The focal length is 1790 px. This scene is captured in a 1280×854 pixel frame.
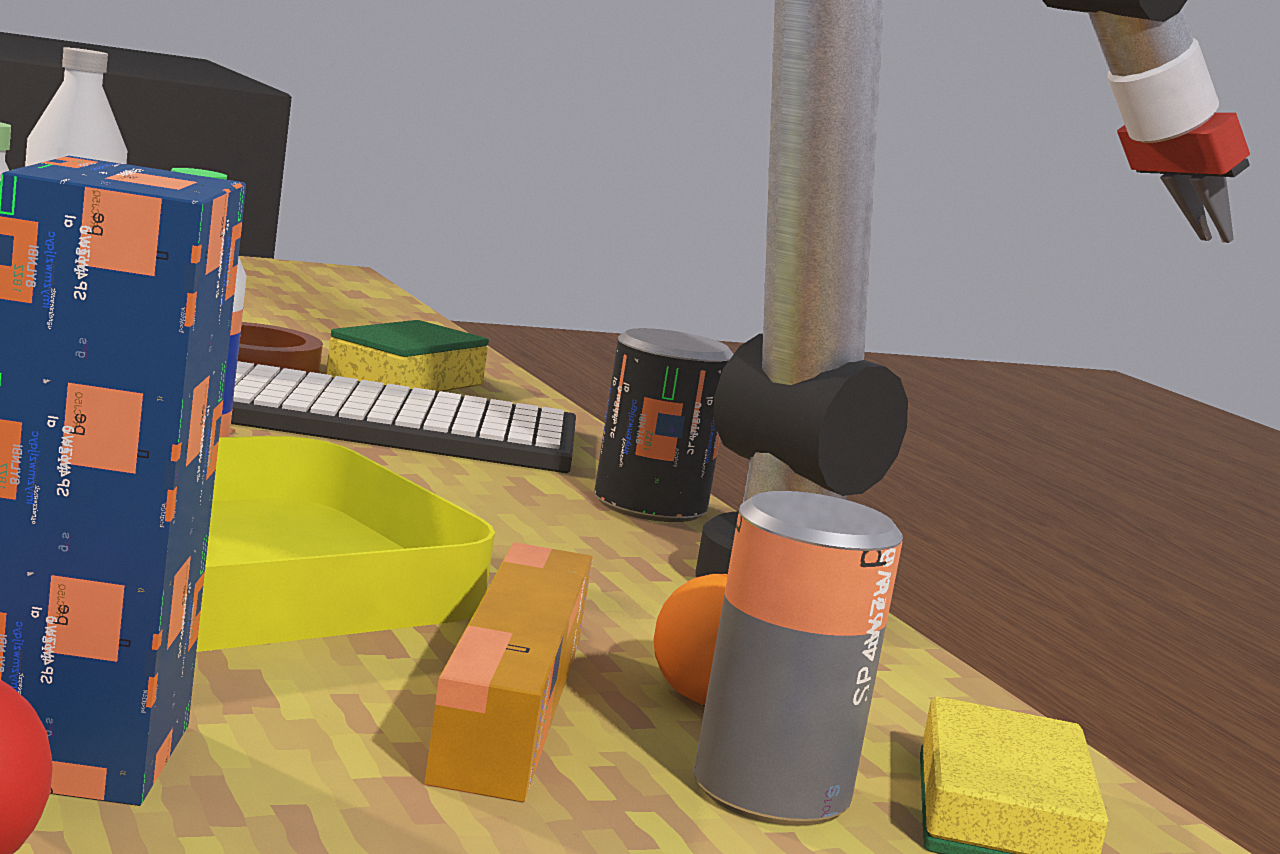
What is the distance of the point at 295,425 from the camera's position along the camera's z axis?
1.190 meters

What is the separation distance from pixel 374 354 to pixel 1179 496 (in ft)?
12.863

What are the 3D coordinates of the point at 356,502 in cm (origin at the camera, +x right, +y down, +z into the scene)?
(-16.0, 4.3, 101.3)

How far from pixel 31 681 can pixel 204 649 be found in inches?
6.54

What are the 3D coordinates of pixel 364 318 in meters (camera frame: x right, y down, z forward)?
(-0.252, -0.099, 1.638)

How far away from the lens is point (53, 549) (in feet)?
2.037

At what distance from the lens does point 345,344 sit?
1.357m

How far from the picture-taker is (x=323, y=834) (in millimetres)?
644

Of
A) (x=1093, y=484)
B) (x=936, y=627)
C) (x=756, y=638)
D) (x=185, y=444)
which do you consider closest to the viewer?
(x=185, y=444)

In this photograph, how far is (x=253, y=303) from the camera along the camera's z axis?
1.625 metres

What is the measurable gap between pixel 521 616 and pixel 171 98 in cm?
192.3

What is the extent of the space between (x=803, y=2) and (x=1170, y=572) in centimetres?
341.5

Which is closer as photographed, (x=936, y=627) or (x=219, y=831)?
(x=219, y=831)

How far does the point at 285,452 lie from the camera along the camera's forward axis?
40.41 inches

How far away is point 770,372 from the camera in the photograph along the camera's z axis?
0.967 m

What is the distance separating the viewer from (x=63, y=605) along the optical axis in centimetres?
62.6

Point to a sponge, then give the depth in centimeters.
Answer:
[1007,783], 71.5 centimeters

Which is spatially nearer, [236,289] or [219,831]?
[219,831]
